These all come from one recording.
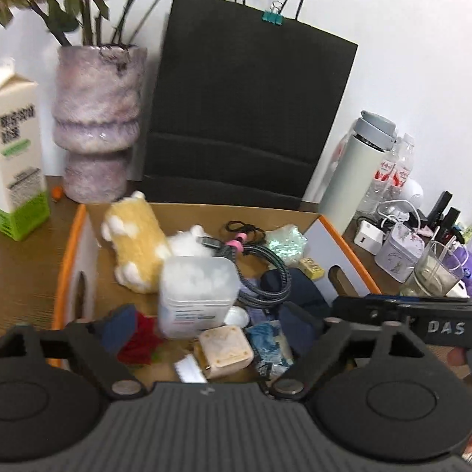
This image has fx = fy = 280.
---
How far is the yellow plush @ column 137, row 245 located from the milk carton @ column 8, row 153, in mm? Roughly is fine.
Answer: About 190 millimetres
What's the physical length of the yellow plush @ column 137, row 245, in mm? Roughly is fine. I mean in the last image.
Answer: About 101 millimetres
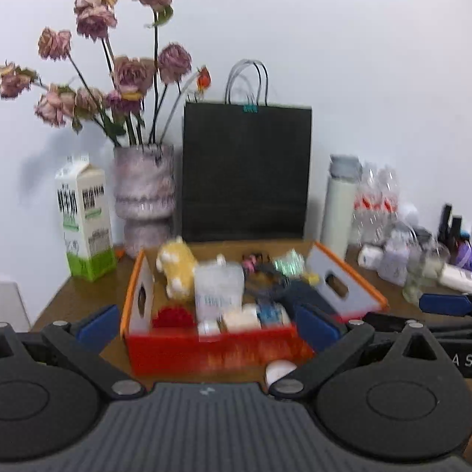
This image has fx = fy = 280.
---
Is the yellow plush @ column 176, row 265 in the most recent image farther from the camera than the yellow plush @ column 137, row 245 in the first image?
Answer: Yes
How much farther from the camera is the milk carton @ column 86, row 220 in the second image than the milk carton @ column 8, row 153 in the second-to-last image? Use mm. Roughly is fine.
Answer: 206 millimetres
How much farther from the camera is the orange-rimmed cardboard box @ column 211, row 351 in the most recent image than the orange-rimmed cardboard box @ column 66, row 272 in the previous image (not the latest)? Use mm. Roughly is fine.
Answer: 64 millimetres
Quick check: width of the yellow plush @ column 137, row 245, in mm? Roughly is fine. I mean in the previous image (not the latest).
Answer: About 56 millimetres
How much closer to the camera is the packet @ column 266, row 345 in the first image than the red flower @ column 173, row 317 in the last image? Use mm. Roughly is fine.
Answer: 116 millimetres
